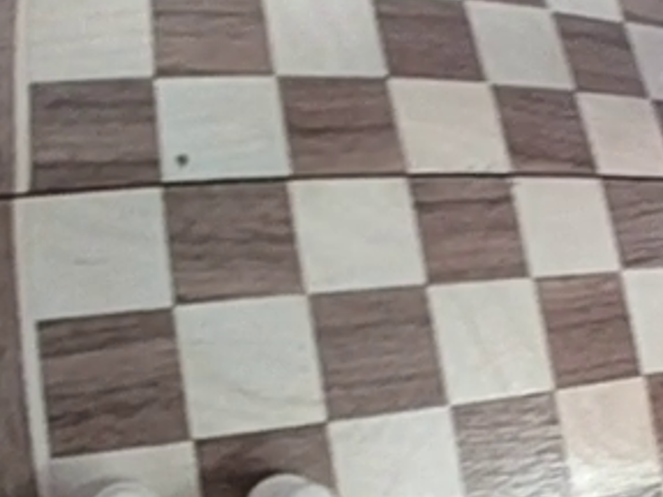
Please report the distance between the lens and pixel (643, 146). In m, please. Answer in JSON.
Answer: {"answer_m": 0.226}
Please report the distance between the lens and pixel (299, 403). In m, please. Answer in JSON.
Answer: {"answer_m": 0.170}
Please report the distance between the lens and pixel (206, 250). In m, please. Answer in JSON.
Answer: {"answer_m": 0.175}
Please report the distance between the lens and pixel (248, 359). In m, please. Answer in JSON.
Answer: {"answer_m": 0.170}
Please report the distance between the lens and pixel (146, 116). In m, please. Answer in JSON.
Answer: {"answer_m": 0.182}
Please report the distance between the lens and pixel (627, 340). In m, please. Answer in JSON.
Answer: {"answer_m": 0.202}
